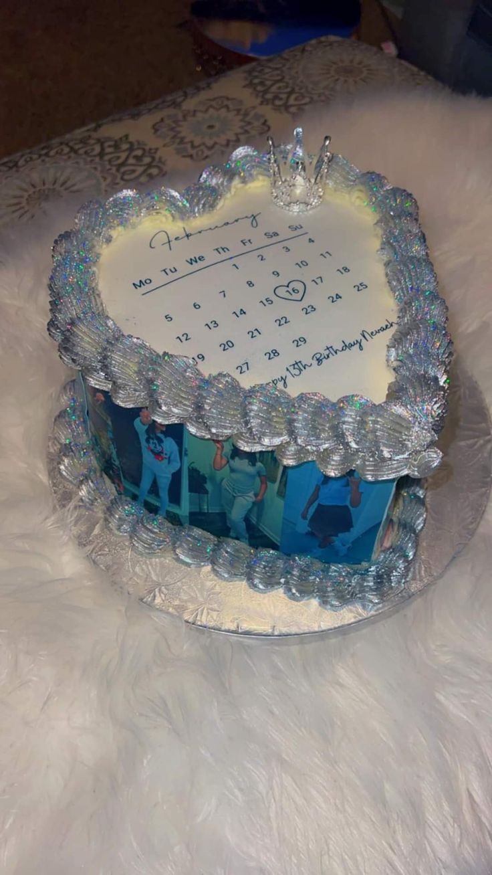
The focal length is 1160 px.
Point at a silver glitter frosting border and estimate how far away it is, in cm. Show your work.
Pixel: (268, 405)
Edges: (51, 279), (446, 388)
Apparent size = sqrt((446 - 51)^2 + (388 - 279)^2) = 410 px
Physical size ≈ 23.0 cm
Distance = focal length * physical size / apparent size = 1160 * 23.0 / 410 = 65.1 cm
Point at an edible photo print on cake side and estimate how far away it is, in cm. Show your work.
Pixel: (238, 489)
Edges: (91, 434), (390, 536)
Apparent size = sqrt((390 - 91)^2 + (536 - 434)^2) = 316 px
Physical size ≈ 18.8 cm
Distance = focal length * physical size / apparent size = 1160 * 18.8 / 316 = 69.0 cm
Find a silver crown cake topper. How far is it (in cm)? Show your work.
Pixel: (297, 175)
Edges: (293, 212), (301, 128)
Apparent size = sqrt((301 - 293)^2 + (212 - 128)^2) = 84 px
Physical size ≈ 5.4 cm
Distance = focal length * physical size / apparent size = 1160 * 5.4 / 84 = 74.6 cm
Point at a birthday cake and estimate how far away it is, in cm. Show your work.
Pixel: (258, 370)
Edges: (202, 174), (321, 601)
Apparent size = sqrt((321 - 202)^2 + (601 - 174)^2) = 443 px
Physical size ≈ 26.3 cm
Distance = focal length * physical size / apparent size = 1160 * 26.3 / 443 = 68.9 cm
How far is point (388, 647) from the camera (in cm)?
70.2
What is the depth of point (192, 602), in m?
0.711
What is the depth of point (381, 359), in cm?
66.0
